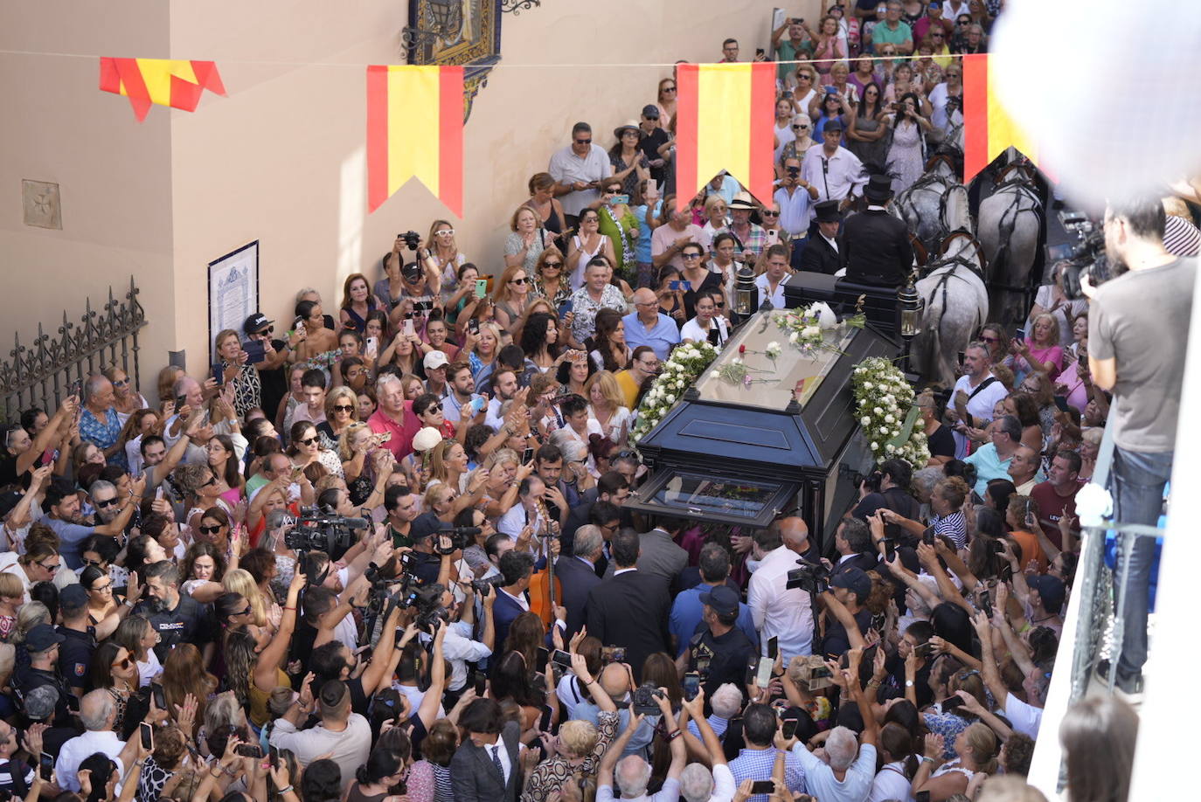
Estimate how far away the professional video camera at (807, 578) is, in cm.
1387.5
